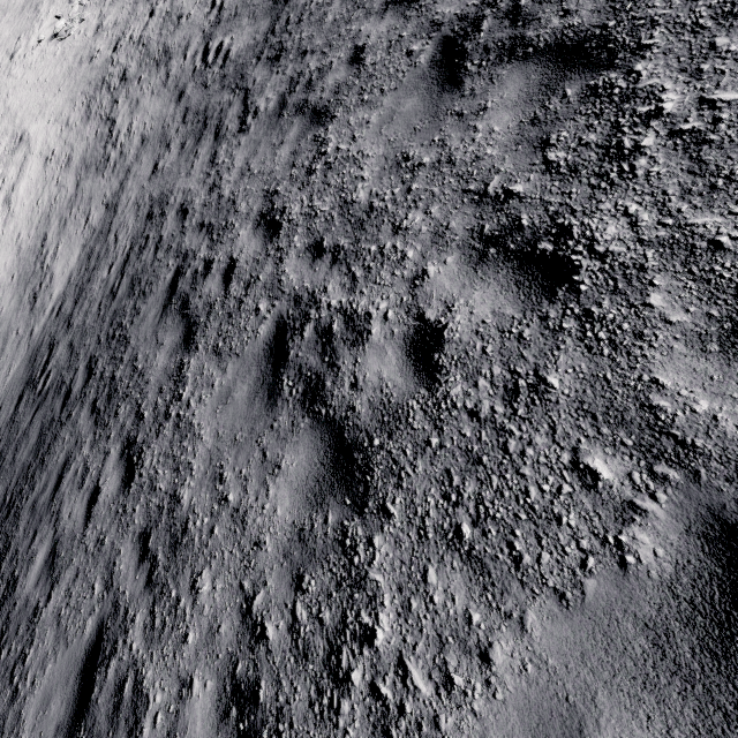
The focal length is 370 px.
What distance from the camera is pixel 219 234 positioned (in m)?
6.68

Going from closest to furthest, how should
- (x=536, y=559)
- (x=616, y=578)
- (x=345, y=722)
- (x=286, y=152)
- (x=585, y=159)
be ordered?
1. (x=616, y=578)
2. (x=536, y=559)
3. (x=345, y=722)
4. (x=585, y=159)
5. (x=286, y=152)

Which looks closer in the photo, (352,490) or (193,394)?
(352,490)

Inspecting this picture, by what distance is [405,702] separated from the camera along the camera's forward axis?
216cm

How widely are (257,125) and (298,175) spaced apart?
10.1 feet

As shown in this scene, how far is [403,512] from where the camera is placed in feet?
8.58

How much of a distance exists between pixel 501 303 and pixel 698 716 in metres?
2.33

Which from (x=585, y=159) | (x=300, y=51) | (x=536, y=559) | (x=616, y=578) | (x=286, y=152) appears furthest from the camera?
(x=300, y=51)

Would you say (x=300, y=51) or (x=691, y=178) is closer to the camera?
(x=691, y=178)

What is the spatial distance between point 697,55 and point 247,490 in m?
5.05

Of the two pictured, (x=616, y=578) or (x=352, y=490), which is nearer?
(x=616, y=578)

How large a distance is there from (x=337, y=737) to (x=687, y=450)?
104 inches

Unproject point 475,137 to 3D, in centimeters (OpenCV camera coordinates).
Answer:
(106, -229, 366)

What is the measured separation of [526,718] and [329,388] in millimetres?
2590

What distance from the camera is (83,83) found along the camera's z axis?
63.0 ft

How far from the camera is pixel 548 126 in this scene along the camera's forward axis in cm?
317

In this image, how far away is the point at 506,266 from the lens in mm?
2877

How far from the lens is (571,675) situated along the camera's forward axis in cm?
179

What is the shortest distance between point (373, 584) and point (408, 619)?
0.33m

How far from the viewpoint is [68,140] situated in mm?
17719

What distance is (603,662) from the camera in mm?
1736

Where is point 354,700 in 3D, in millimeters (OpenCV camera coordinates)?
(-91, 2093, 2330)

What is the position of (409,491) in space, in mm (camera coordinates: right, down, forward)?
(293, 880, 2645)
